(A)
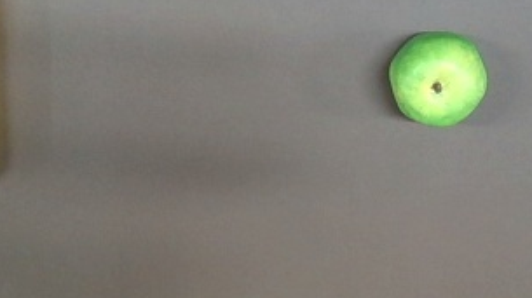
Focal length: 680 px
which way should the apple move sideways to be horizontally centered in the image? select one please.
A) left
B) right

A) left

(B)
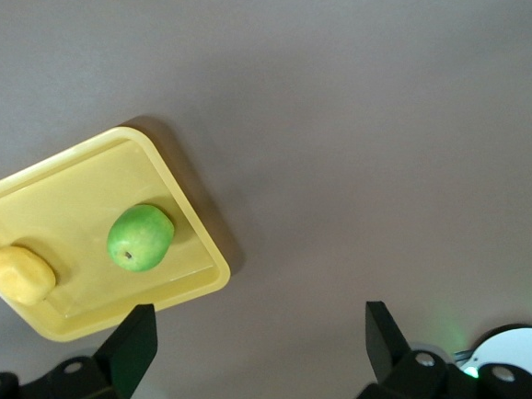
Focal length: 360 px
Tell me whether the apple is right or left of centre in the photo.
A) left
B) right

A) left

